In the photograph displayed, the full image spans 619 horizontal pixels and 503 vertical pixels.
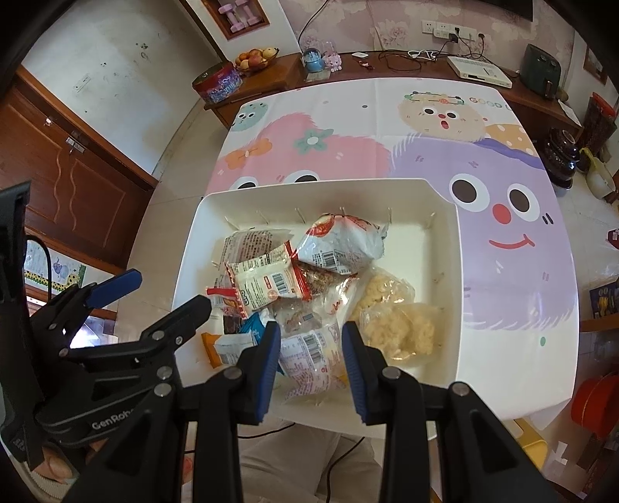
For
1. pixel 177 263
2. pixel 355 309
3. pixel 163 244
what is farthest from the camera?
pixel 163 244

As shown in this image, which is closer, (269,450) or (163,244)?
(269,450)

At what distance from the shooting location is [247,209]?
0.316 meters

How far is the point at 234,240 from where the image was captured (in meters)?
0.308

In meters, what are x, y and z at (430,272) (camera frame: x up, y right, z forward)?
(-0.007, 0.144, 0.259)

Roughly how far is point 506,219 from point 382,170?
0.202 metres

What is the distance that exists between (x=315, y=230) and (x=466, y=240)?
198 mm

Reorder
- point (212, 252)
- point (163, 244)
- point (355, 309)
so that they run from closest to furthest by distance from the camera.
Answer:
point (355, 309), point (212, 252), point (163, 244)

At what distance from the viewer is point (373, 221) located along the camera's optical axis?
0.966ft

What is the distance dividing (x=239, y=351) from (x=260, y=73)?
1.334m

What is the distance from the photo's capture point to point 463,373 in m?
0.215

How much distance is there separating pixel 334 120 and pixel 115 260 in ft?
6.915

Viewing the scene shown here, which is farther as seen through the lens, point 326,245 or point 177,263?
point 177,263

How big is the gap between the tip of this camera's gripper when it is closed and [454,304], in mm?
137

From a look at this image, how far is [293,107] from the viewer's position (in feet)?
1.442

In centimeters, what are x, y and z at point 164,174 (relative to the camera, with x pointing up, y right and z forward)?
(84.2, -133.7, 174.2)

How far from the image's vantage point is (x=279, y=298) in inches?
10.89

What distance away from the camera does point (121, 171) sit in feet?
4.736

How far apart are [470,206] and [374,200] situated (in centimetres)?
15.1

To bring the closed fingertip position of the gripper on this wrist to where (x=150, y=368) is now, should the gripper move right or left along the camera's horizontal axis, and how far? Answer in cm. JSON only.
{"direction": "left", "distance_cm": 7.0}

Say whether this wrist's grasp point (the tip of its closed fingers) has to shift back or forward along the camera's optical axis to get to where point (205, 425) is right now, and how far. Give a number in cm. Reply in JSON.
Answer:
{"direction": "back", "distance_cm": 7.7}

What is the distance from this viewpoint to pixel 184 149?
1760 millimetres

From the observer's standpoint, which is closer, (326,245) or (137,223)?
(326,245)

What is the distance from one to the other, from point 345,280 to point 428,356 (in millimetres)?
132

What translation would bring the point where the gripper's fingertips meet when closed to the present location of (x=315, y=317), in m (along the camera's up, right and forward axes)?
(-0.017, 0.004, 0.112)

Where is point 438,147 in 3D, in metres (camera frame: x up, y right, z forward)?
(0.193, 0.208, 0.309)

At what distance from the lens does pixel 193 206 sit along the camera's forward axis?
142.9 centimetres
